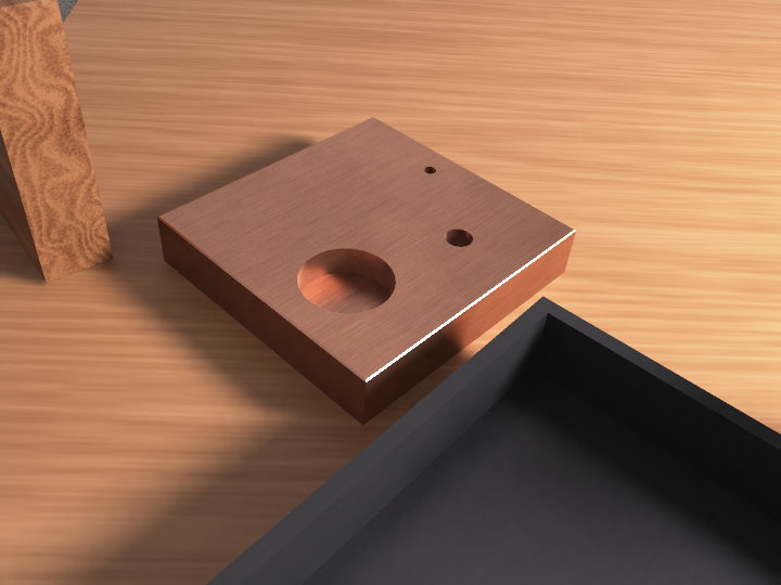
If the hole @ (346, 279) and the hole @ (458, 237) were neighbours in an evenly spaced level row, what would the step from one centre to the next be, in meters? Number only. 0.04
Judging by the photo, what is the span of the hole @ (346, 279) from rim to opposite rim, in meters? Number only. 0.03
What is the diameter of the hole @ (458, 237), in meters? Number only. 0.01
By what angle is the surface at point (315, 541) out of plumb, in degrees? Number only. 0
